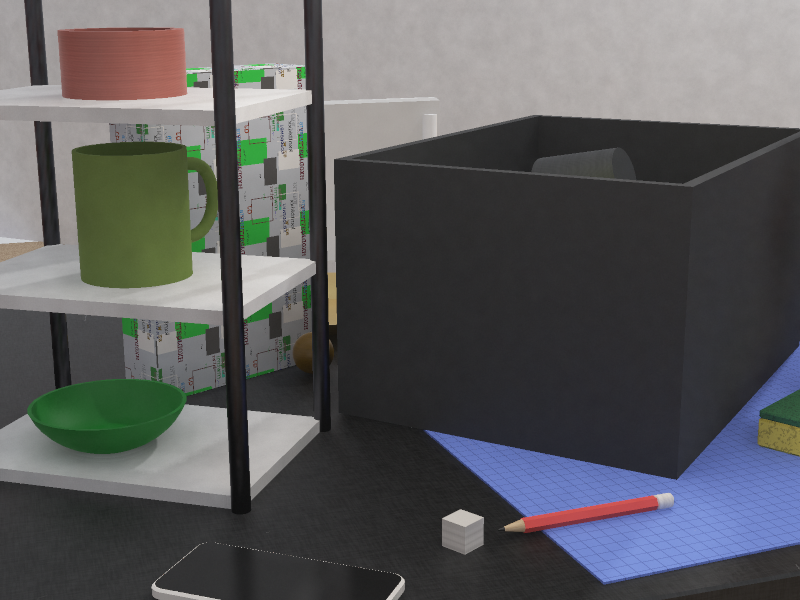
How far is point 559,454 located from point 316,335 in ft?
0.713

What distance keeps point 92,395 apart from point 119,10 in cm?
403.2

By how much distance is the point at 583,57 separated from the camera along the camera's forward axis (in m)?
3.970

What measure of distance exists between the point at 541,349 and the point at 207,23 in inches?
153.52

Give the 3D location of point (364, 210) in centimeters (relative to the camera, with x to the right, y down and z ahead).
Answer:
(-2.9, -7.3, 98.9)

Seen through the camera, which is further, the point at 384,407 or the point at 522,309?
the point at 384,407

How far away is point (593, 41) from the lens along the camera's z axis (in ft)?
12.936

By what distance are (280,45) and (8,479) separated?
3718 millimetres

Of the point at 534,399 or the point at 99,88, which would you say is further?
the point at 534,399

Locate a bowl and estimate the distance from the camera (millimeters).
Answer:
(107, 412), 998 millimeters

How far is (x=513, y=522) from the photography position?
0.813 m

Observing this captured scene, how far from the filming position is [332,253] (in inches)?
89.63

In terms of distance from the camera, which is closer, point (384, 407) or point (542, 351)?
point (542, 351)

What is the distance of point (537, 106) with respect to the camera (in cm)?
407.8

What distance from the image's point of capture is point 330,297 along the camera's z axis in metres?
1.424

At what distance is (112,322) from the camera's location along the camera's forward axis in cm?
134.2

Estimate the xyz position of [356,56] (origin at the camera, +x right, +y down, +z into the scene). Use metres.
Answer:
(-0.156, -0.872, 4.337)

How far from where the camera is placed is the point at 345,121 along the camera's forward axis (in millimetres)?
2224
